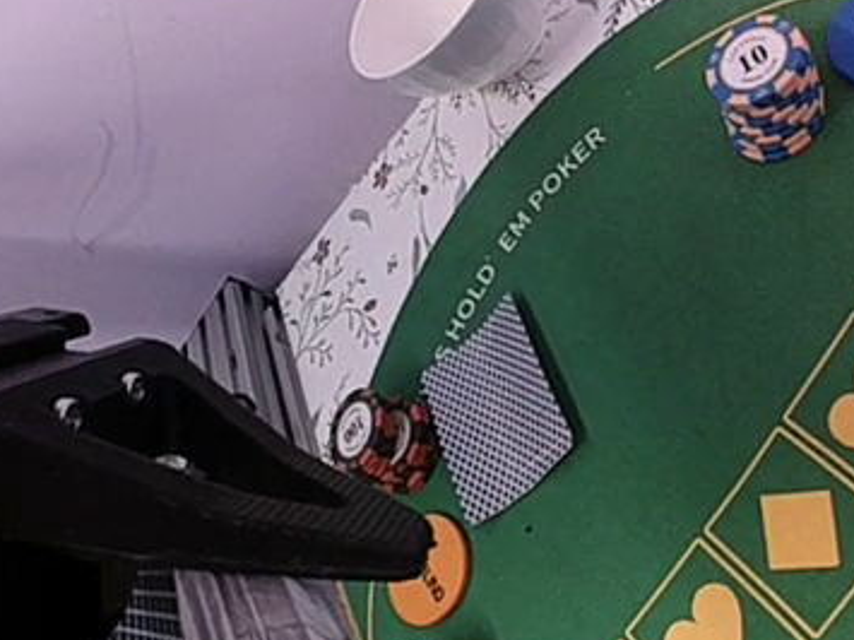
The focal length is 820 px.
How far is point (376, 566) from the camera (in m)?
0.128
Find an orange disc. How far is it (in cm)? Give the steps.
Location: (431, 600)
Opposite edges: (411, 623), (461, 527)
Apparent span = √((461 - 411)² + (623 - 527)²) = 108 px
Physical span ≈ 4.8 cm
Distance from the camera = focal length · physical span / apparent span = 820 · 4.8 / 108 = 36.4 cm
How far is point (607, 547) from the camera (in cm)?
28.8
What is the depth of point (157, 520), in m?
0.119
